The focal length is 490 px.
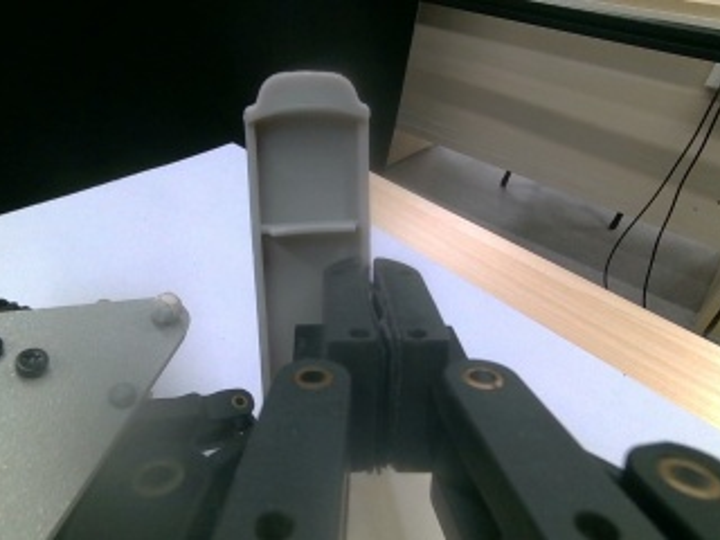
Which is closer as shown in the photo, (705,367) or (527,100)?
(705,367)

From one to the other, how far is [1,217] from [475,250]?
378 millimetres

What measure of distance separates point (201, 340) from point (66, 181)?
552 millimetres

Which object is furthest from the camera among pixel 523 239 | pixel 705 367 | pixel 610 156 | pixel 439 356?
pixel 523 239

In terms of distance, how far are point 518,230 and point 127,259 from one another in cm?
157.1

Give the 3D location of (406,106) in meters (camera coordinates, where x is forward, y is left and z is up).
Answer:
(1.576, -0.144, 0.521)

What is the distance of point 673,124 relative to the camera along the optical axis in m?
1.165

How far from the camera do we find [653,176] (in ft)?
4.063

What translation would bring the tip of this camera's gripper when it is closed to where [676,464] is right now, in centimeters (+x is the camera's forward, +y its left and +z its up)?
(-5.5, -3.6, -1.4)

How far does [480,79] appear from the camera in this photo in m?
1.389

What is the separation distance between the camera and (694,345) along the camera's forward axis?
349mm

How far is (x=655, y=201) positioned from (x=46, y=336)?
1.439m

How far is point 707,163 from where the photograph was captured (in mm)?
1165

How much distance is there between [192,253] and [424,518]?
0.754 ft

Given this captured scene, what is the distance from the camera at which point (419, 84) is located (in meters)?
1.510

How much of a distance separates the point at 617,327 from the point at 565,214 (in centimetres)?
159.6

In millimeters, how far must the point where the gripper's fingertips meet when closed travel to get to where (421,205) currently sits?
364

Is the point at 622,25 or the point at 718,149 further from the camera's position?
the point at 718,149

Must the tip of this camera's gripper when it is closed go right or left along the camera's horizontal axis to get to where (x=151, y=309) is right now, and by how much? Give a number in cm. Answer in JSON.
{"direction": "left", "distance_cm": 3.8}

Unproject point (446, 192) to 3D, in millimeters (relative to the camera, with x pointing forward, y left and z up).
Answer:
(1893, -325, 296)

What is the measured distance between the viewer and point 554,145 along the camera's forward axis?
134.9 cm

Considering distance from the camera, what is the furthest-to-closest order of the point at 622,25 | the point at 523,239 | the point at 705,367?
1. the point at 523,239
2. the point at 622,25
3. the point at 705,367

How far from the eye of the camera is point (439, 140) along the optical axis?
156.1 centimetres

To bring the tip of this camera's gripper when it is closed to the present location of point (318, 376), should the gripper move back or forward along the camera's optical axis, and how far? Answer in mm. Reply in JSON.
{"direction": "back", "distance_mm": 40}

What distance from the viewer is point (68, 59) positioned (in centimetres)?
60.9

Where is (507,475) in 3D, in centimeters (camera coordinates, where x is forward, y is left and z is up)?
(5.4, -1.6, -2.2)

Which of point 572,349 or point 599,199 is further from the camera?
point 599,199
